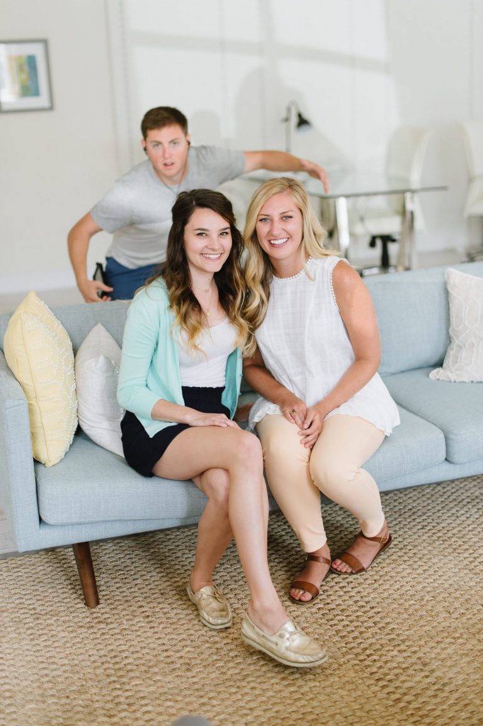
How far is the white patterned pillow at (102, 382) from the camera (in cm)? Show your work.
Edge pixels: (99, 324), (104, 449)
Actual span ≈ 35.6 cm
Span in the image = √((104 − 99)² + (449 − 324)²) = 125 px
Focal length ≈ 820 px
Distance = focal length × actual span / span in the image = 820 × 35.6 / 125 = 233.5 cm
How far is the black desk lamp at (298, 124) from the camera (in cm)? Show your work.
Edge pixels: (290, 101), (290, 152)
Actual span ≈ 37.5 cm
Span in the image = 152 − 101 = 51 px
Distance = focal length × actual span / span in the image = 820 × 37.5 / 51 = 602.9 cm
